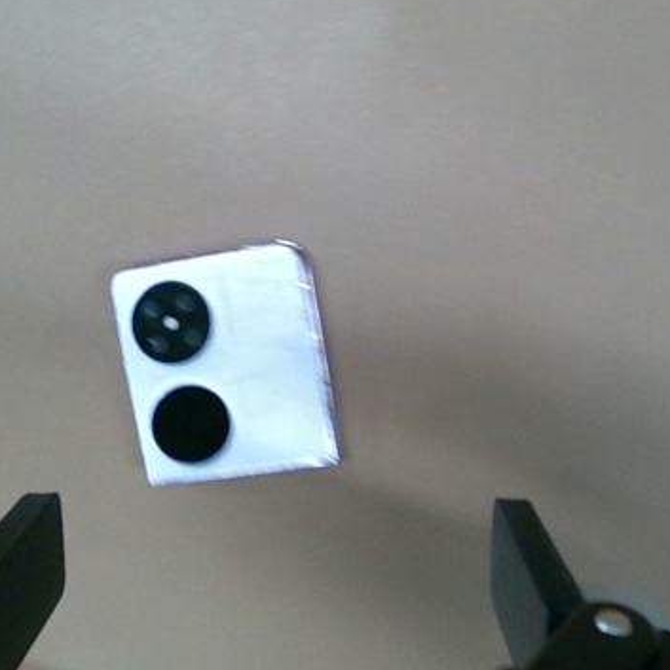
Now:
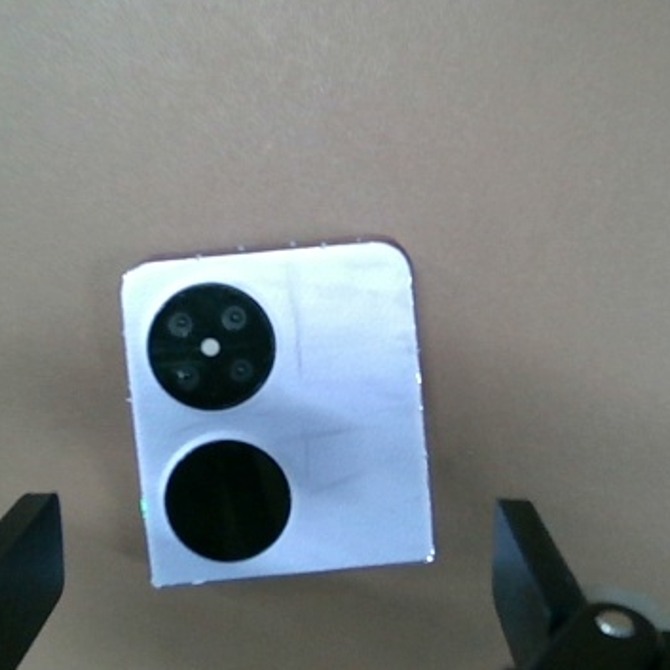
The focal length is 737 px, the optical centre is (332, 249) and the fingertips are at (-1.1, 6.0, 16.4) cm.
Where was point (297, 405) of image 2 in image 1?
[231, 359]
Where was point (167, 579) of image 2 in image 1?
[159, 480]
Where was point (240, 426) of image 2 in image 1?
[195, 375]
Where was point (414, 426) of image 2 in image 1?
[309, 369]
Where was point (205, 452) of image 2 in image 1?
[175, 394]
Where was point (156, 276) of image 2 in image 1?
[133, 278]
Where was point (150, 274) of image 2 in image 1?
[129, 277]
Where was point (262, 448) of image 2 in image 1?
[211, 389]
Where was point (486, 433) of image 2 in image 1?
[376, 372]
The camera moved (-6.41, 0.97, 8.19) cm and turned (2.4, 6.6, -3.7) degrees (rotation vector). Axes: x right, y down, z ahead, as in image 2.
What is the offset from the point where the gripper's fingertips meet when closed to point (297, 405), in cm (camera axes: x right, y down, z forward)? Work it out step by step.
Same point in image 1: (231, 359)
Lens distortion: small
Corrected for the turn = (231, 359) rotated by (-2.4, -6.6, 3.7) degrees = (134, 384)
Parallax in x = 134 - 297 = -163 px
Pixels from centre = 134 - 332 = -198 px
Depth = (focal length * move right - pixels from centre * move ahead) / parallax = (737 * (-6.41) - (-198) * 8.19) / (-163) = (-4724.17 - (-1621.62)) / (-163) = -3102.55 / (-163) = 19.0 cm
Right of the camera = (x - centre x) * depth / focal length = (297 - 332) * 19.0 / 737 = -0.9 cm
Down from the camera = (y - centre y) * depth / focal length = (405 - 249) * 19.0 / 737 = 4.0 cm
Offset = (right, down, depth) - fingertips = (-0.9, 4.0, 19.0) - (-1.1, 6.0, 16.4) = (0.2, -2.0, 2.6) cm
If I closed now, would that point be between the fingertips? no
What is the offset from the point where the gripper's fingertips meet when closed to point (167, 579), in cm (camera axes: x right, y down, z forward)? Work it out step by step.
Same point in image 1: (159, 480)
Lens distortion: small
Corrected for the turn = (159, 480) rotated by (-2.4, -6.6, 3.7) degrees = (47, 508)
Parallax in x = 47 - 167 = -120 px
Pixels from centre = 47 - 332 = -285 px
Depth = (focal length * move right - pixels from centre * move ahead) / parallax = (737 * (-6.41) - (-285) * 8.19) / (-120) = (-4724.17 - (-2334.15)) / (-120) = -2390.02 / (-120) = 19.9 cm
Right of the camera = (x - centre x) * depth / focal length = (167 - 332) * 19.9 / 737 = -4.5 cm
Down from the camera = (y - centre y) * depth / focal length = (579 - 249) * 19.9 / 737 = 8.9 cm
Offset = (right, down, depth) - fingertips = (-4.5, 8.9, 19.9) - (-1.1, 6.0, 16.4) = (-3.4, 2.9, 3.5) cm
If I closed now, would that point be between the fingertips? no
